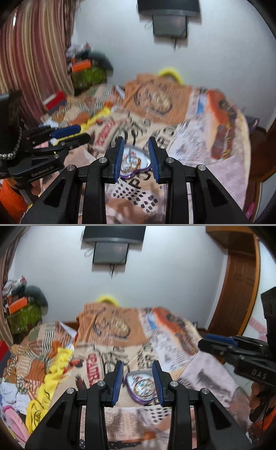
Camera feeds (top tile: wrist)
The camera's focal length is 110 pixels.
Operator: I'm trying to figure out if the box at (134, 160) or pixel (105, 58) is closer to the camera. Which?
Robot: It's the box at (134, 160).
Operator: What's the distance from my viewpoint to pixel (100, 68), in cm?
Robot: Looks like 152.1 cm.
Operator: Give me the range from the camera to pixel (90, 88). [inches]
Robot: 46.8 in.
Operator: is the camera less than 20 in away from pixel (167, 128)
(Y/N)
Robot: Y
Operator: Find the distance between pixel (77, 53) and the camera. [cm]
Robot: The camera is 127.0 cm from pixel (77, 53).
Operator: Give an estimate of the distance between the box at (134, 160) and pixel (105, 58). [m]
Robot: 1.523 m or so.
